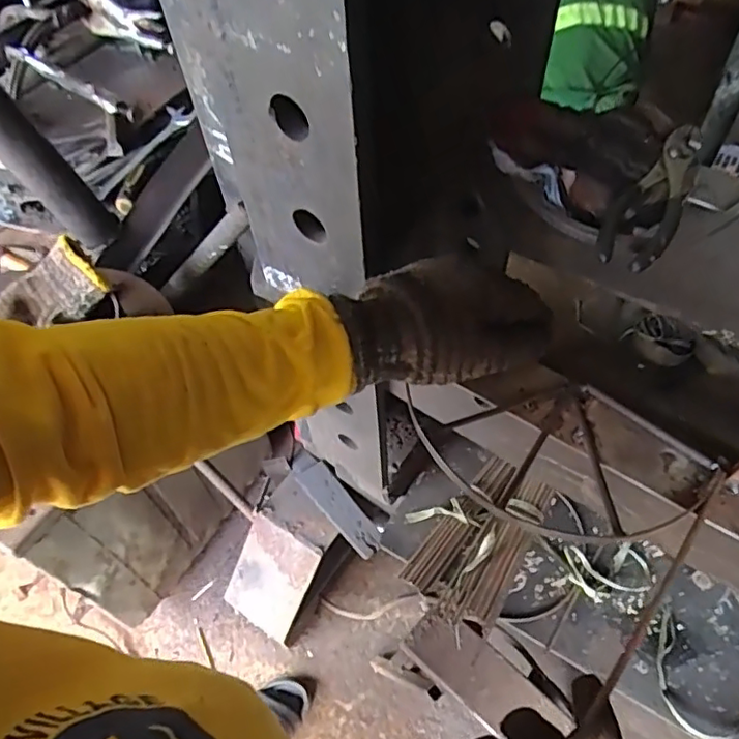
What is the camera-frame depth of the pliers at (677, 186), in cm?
54.6
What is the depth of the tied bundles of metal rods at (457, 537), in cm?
97.2
